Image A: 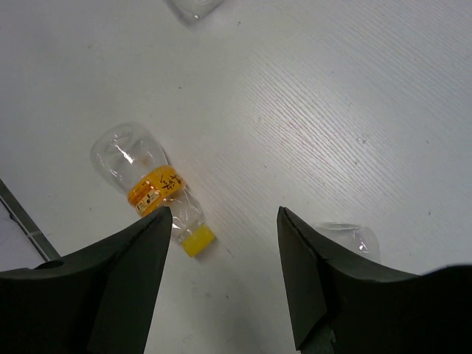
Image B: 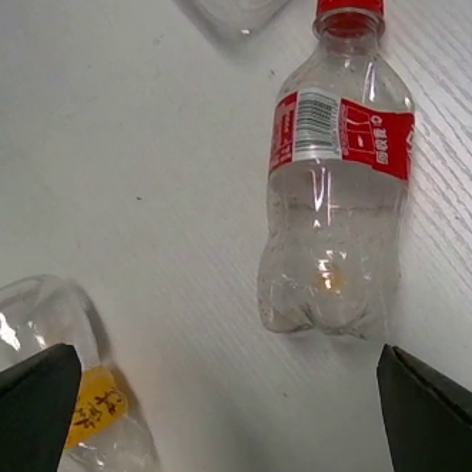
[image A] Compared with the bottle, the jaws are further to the right in the image.
